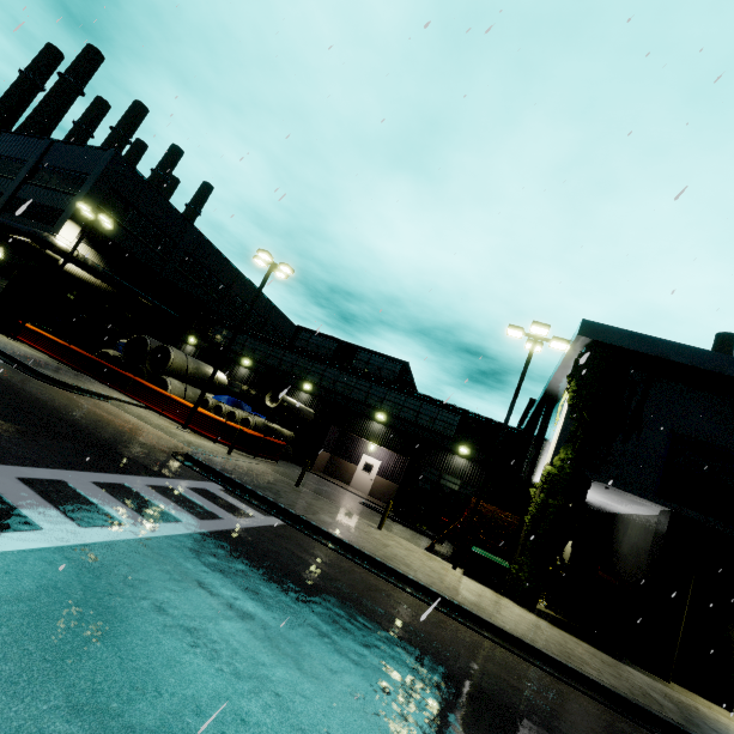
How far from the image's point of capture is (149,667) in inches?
152

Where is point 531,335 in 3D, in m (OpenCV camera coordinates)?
(6.95, -1.29, 16.06)

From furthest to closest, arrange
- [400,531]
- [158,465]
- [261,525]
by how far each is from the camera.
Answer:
1. [400,531]
2. [158,465]
3. [261,525]

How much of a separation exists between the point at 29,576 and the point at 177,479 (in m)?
6.66

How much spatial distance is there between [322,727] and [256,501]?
854 cm

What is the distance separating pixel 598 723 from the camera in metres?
7.10

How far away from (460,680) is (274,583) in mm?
3566

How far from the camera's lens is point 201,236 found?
3734 centimetres

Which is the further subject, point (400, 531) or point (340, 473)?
point (340, 473)

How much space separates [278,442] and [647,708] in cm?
1799

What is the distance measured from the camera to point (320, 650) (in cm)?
548

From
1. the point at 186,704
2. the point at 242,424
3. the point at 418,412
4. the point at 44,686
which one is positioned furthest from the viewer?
the point at 418,412

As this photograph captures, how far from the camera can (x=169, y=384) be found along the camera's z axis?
2314 centimetres

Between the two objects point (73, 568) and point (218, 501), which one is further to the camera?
point (218, 501)

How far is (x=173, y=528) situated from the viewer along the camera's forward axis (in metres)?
7.43

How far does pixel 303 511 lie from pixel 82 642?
29.3 ft

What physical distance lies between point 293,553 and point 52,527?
4.88 m

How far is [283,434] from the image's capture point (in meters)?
25.8

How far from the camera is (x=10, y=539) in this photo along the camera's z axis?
4.93 m

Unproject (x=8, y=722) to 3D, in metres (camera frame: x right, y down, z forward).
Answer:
(-2.59, 2.58, 2.82)

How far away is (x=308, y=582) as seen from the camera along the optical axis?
771cm

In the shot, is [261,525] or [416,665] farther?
[261,525]

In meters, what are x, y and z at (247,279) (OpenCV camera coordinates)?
(-13.75, -10.03, 44.51)
